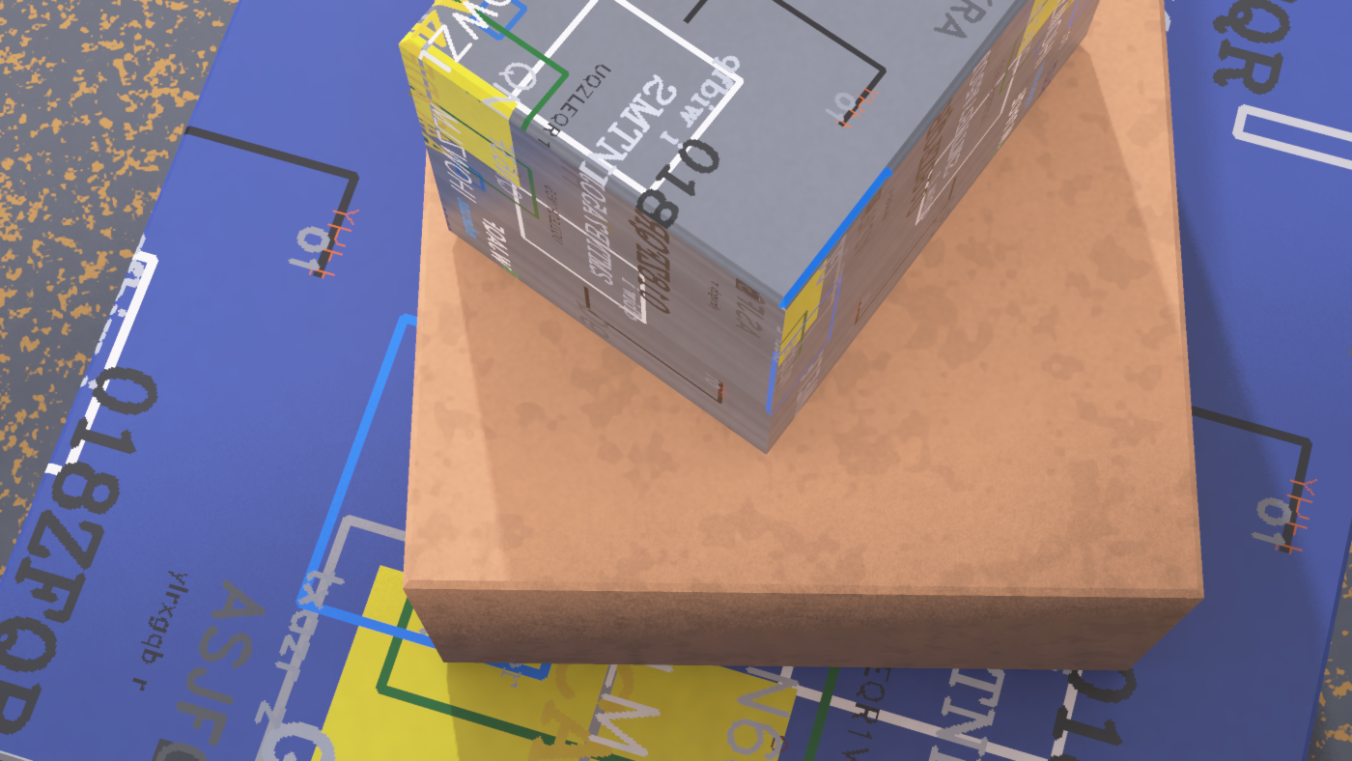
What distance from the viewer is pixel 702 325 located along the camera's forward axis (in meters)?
0.212

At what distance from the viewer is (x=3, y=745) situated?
0.270m

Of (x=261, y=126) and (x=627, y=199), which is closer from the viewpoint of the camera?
(x=627, y=199)

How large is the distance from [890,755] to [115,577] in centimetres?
10.3

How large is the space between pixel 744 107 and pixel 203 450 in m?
0.115

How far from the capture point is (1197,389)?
0.285 metres

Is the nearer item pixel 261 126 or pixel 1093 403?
pixel 1093 403

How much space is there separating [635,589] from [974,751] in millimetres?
61

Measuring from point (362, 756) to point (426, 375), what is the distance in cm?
5.8

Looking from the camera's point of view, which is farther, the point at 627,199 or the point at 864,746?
the point at 864,746

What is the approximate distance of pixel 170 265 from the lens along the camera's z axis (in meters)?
0.291

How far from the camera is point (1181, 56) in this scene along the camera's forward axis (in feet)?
0.985

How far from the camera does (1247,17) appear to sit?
302 millimetres

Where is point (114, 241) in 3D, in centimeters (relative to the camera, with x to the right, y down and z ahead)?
(-11.5, -2.8, 43.4)

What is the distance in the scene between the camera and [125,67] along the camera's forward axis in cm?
44.6

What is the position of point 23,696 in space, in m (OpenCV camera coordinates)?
(-0.083, 0.040, 0.272)

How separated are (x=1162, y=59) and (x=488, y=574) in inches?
3.93

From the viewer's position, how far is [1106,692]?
0.891 ft

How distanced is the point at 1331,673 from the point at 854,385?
0.204 m

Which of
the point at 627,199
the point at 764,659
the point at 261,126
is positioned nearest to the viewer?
the point at 627,199

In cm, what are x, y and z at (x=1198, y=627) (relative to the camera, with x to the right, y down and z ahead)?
(6.8, 3.2, 27.4)

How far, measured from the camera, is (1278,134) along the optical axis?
0.973 ft

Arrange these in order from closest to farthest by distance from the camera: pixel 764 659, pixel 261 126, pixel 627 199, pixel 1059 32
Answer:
pixel 627 199 → pixel 1059 32 → pixel 764 659 → pixel 261 126
